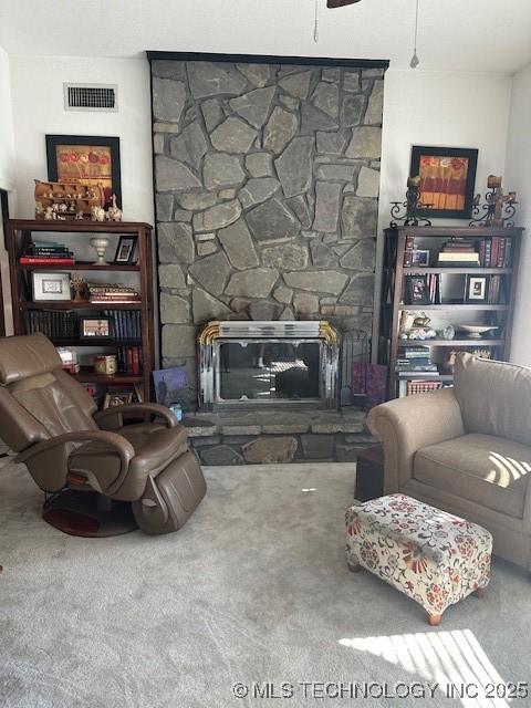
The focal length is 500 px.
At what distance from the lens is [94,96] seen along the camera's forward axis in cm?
377

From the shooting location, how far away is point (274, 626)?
1955 millimetres

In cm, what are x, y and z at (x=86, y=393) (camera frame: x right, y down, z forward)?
(-116, 25, 325)

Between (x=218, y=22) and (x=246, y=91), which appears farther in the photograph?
(x=246, y=91)

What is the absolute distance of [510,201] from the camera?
3.84m

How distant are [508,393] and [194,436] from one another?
2.08 m

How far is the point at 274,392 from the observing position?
412cm

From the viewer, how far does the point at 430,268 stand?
3857mm

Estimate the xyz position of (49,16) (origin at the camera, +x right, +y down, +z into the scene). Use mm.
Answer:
(-1334, -2084, 3094)

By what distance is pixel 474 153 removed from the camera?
4055 millimetres

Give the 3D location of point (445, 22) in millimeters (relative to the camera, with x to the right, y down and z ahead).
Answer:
(1123, -2070, 3135)

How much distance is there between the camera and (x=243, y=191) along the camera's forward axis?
3.88 metres

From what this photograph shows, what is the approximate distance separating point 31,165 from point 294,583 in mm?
3500

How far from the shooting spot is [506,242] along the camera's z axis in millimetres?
3871

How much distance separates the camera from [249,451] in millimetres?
3637

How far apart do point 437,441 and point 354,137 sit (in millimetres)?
2431

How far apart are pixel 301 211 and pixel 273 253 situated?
15.4 inches

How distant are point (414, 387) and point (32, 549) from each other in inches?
115

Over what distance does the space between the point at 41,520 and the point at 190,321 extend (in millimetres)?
1818

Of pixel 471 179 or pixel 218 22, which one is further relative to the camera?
pixel 471 179

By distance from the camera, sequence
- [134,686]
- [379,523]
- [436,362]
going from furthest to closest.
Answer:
[436,362], [379,523], [134,686]

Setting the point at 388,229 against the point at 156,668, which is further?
the point at 388,229

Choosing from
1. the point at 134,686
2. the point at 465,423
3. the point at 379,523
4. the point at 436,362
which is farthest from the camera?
the point at 436,362
